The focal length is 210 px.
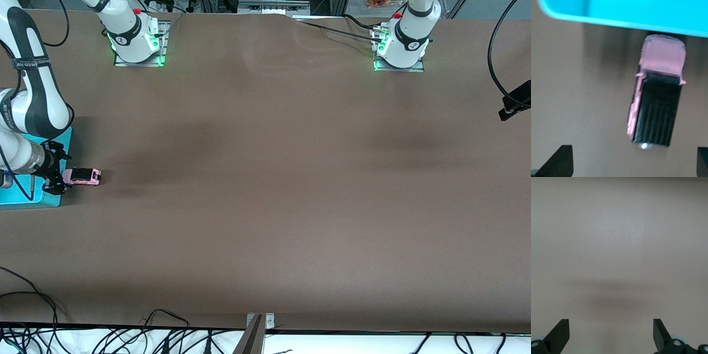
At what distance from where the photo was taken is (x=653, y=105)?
23.3 cm

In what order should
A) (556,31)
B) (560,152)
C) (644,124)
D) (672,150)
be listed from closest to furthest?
(560,152) < (644,124) < (556,31) < (672,150)

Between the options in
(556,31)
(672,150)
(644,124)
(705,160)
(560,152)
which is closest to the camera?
(705,160)

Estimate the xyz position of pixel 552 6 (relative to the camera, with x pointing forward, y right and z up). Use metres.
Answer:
(0.172, -0.052, 0.065)

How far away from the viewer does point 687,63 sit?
266mm

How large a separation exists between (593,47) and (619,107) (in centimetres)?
8.3

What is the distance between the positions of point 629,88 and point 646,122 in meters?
0.056

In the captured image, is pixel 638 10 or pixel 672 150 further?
pixel 672 150

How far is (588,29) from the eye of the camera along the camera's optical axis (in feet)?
0.863

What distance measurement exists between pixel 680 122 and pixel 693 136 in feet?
0.095

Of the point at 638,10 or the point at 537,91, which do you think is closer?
the point at 638,10

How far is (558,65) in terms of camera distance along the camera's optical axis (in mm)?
272

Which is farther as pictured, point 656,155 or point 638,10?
point 656,155

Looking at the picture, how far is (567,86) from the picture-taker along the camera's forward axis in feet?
0.906

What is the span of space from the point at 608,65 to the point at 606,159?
0.125 metres

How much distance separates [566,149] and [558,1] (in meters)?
0.119

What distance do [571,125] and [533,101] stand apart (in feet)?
0.183

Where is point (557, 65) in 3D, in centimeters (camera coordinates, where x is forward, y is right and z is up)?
(27.2, -7.5, 2.9)

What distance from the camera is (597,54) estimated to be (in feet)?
0.880

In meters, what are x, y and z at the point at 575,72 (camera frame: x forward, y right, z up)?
(0.273, -0.054, 0.020)

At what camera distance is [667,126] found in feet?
0.777

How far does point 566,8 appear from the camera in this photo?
200 millimetres

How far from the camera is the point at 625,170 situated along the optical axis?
294 millimetres
